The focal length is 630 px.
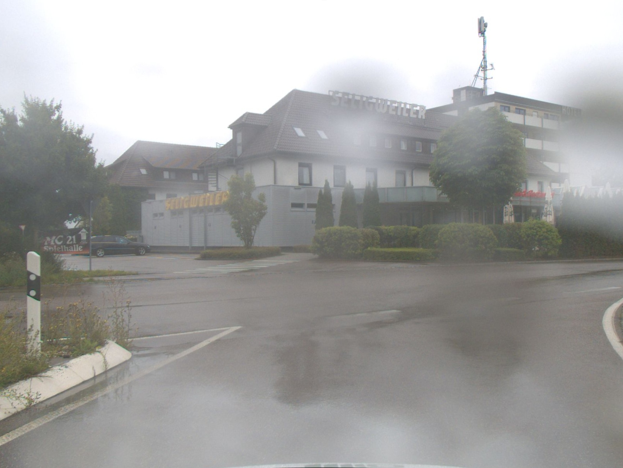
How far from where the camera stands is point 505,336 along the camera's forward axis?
857 cm

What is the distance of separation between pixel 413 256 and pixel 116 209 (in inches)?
1509

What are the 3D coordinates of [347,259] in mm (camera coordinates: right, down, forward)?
(1677, 1117, 28927)

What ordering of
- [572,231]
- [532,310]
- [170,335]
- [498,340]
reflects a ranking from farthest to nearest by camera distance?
1. [572,231]
2. [532,310]
3. [170,335]
4. [498,340]

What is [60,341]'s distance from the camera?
6706mm

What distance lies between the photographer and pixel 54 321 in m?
7.34

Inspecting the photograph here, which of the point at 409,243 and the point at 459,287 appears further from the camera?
the point at 409,243

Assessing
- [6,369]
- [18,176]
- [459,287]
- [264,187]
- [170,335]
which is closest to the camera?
[6,369]

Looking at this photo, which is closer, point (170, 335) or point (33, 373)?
point (33, 373)

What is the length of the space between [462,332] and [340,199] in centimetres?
3236

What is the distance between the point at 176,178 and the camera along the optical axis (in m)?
73.6

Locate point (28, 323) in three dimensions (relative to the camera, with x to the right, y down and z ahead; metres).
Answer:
(-3.03, 0.91, 6.77)

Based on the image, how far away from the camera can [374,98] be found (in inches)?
2134

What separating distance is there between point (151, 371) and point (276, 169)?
123ft

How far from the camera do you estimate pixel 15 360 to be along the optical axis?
6539 mm

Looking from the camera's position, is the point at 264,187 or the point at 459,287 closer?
the point at 459,287

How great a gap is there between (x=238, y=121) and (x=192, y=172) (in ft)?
89.0

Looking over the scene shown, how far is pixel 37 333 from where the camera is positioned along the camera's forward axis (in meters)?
6.67

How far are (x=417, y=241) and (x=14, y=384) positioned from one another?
29933mm

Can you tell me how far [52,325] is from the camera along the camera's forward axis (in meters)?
7.26

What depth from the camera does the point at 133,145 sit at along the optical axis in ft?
250

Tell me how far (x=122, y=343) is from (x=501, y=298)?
8006 mm

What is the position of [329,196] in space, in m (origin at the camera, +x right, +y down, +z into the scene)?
(1.06, -2.09, 36.50)
